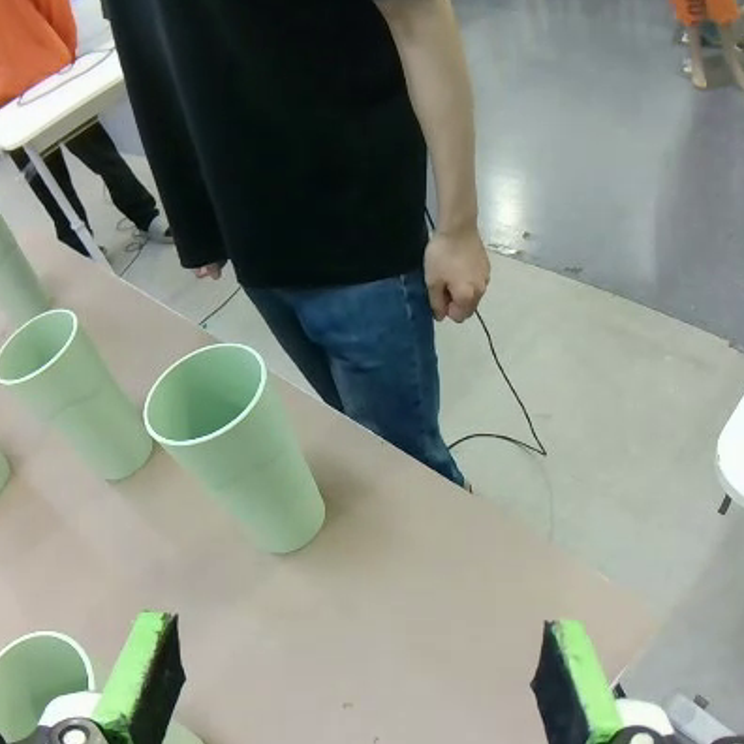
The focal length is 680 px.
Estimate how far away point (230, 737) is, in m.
0.45
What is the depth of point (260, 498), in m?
0.47
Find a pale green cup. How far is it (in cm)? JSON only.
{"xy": [205, 399], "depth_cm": 48.9}
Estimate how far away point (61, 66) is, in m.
2.10
